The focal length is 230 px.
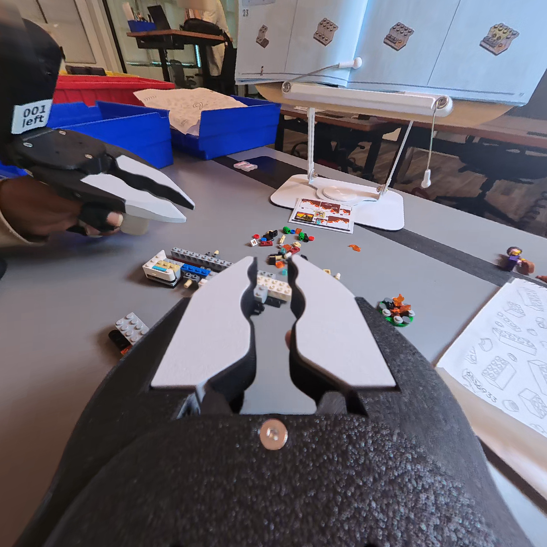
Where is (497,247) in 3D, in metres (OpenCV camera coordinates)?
(0.324, -0.037, 0.332)

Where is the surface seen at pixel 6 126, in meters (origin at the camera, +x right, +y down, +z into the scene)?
(-0.225, -0.124, 0.193)

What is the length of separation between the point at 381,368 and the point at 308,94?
1.170ft

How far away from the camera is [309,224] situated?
13.97 inches

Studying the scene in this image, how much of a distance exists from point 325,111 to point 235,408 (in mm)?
2173

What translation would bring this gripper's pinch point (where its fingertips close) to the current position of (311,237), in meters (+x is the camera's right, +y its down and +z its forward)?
(0.054, -0.043, 0.179)

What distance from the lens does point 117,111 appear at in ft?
1.695

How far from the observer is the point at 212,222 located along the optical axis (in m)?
0.348

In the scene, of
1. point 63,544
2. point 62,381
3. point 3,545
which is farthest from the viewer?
point 62,381

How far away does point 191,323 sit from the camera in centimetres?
8.3

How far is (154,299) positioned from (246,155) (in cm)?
51.6

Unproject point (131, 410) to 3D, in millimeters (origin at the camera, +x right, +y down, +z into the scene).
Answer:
(-36, 34, 58)

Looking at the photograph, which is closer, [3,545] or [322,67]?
[3,545]

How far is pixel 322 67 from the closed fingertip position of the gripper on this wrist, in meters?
0.293

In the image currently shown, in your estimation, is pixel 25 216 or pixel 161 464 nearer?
pixel 161 464

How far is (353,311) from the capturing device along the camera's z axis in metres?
0.088

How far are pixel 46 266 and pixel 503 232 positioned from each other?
2.085ft

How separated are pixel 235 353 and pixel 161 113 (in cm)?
58.0

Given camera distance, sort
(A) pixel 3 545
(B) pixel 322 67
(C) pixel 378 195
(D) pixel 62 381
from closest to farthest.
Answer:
(A) pixel 3 545, (D) pixel 62 381, (B) pixel 322 67, (C) pixel 378 195

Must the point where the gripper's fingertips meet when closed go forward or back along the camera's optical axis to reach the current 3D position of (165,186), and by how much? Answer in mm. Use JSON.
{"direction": "forward", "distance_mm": 108}

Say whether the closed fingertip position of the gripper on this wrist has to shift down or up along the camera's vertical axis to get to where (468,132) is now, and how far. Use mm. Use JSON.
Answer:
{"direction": "up", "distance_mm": 691}

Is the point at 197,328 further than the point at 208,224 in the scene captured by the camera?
No

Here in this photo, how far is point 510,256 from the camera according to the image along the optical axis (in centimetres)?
29.0

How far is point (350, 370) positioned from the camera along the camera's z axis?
0.067m

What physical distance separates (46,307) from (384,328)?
28.9cm

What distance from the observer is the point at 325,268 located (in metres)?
0.280

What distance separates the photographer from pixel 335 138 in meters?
1.626
